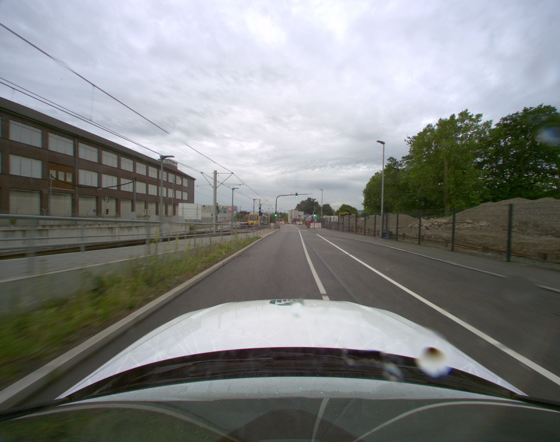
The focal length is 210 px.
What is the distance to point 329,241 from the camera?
1458 cm

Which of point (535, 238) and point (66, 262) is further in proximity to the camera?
point (535, 238)

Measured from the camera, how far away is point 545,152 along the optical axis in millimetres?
34906

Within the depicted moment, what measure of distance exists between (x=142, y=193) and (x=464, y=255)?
58.7 m

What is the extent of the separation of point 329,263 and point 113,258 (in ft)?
19.8

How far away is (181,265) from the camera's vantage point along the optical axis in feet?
19.2

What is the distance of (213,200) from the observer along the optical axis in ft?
80.1

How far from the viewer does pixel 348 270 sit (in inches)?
252

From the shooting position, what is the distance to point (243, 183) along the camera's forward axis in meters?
24.1

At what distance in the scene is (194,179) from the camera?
7547 cm

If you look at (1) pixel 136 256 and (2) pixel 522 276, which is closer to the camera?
(1) pixel 136 256

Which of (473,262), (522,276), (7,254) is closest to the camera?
(522,276)

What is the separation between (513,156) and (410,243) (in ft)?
178

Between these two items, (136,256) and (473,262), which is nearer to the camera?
(136,256)

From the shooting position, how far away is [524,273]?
19.1 ft

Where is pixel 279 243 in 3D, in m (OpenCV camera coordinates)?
(-0.29, 1.56, 14.08)

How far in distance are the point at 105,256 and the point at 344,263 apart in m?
6.75

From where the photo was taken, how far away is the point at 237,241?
12271mm

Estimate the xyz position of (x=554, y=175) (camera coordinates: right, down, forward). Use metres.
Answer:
(51.80, -8.41, 40.12)

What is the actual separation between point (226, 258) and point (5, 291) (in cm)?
535

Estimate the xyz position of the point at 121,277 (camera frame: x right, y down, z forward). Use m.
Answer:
(-3.24, 1.14, 4.19)

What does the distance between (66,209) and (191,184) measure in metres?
41.7

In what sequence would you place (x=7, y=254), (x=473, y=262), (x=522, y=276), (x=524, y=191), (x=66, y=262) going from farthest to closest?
1. (x=524, y=191)
2. (x=7, y=254)
3. (x=473, y=262)
4. (x=522, y=276)
5. (x=66, y=262)
